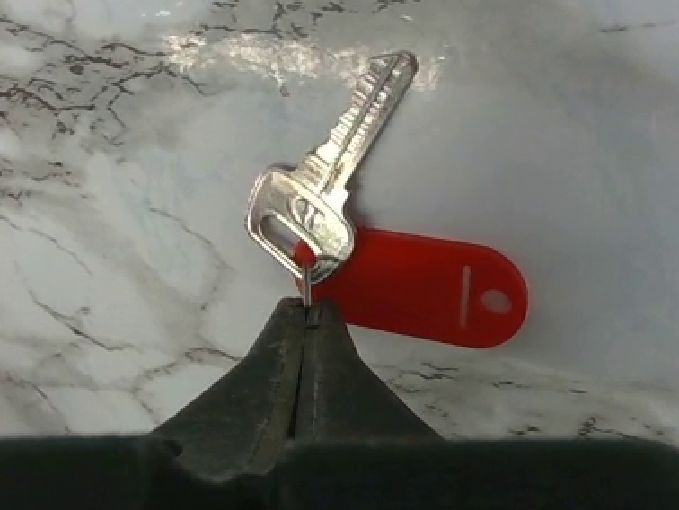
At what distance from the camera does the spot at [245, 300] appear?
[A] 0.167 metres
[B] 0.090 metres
A
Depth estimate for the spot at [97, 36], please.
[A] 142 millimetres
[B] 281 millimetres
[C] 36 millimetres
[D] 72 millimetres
A
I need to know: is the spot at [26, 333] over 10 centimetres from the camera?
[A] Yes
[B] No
A
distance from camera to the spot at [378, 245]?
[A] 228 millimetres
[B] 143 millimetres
B
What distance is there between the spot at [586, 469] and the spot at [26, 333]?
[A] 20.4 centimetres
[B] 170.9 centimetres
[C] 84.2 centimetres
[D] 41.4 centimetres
A
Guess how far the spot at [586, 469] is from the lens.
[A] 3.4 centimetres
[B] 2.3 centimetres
A
